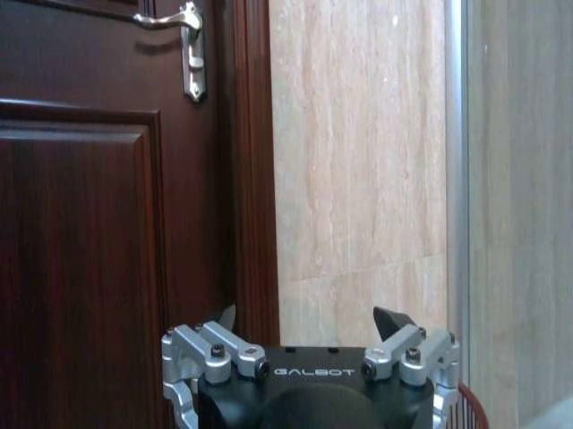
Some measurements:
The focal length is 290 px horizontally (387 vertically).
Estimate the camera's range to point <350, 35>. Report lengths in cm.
63.4 cm.

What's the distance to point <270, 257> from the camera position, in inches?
21.5 in.

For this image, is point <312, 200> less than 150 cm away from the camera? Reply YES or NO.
YES.

